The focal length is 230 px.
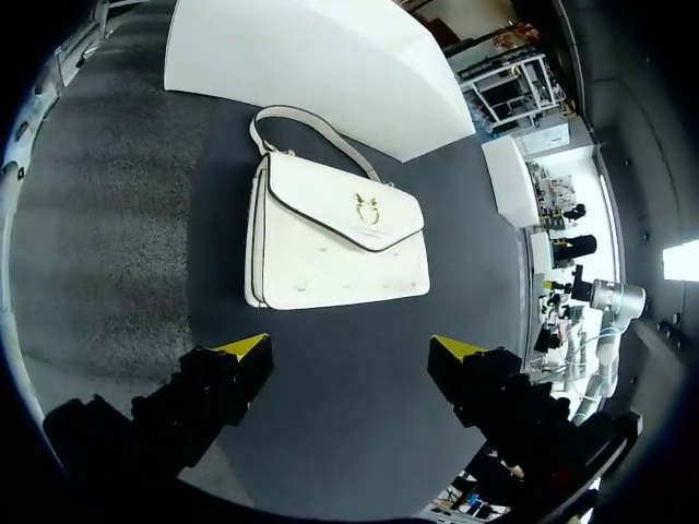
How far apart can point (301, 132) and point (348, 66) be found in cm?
11.0

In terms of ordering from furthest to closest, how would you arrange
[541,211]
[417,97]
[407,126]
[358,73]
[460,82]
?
[541,211], [460,82], [407,126], [417,97], [358,73]

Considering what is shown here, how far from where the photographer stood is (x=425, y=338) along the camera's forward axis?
1.197 feet

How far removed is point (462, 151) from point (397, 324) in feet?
1.937

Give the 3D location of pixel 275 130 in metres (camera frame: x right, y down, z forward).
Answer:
(-0.087, -0.155, 0.235)

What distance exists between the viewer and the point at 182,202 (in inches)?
6.77

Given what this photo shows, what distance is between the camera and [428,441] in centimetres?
36.3

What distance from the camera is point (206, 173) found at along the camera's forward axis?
0.614ft

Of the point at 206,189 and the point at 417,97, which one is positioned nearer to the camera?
the point at 206,189

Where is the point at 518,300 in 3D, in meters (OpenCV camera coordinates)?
(0.799, 0.190, 0.867)

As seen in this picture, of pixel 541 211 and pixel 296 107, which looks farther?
pixel 541 211

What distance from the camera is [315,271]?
0.596 feet

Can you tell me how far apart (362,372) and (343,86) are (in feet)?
1.132

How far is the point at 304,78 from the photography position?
18.3 centimetres

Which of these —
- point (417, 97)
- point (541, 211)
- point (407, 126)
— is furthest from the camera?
point (541, 211)

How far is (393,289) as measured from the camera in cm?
23.4

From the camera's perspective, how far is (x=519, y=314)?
879 mm

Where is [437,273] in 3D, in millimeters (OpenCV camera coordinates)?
(162, 24, 403)

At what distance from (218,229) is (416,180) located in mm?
342

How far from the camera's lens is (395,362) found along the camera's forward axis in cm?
31.6

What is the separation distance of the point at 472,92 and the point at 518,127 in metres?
1.512

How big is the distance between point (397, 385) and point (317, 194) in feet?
0.973

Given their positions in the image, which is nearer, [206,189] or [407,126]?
[206,189]
